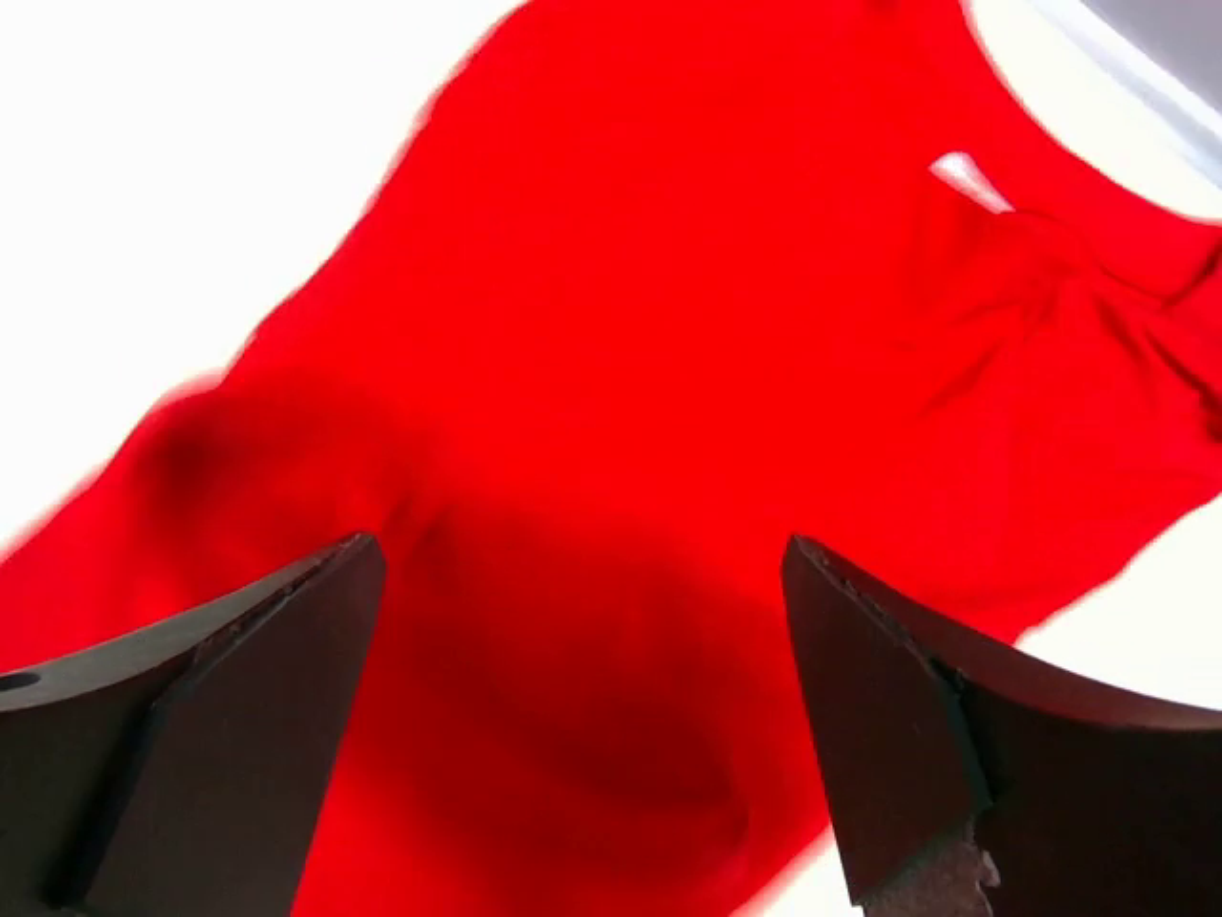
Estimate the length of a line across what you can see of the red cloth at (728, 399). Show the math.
Physical size ≈ 33.0 cm
Endpoints: (315, 846), (1009, 96)
Size in pixels = √((1009 − 315)² + (846 − 96)²) = 1022 px
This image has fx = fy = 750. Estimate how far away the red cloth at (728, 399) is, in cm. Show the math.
Depth = focal length × physical size ÷ size in pixels = 750 × 33.0 ÷ 1022 = 24.2 cm
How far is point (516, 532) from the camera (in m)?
0.233
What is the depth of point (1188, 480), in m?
0.242
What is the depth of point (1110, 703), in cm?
6.9
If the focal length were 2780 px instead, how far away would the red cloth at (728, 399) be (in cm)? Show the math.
Depth = focal length × physical size ÷ size in pixels = 2780 × 33.0 ÷ 1022 = 89.8 cm
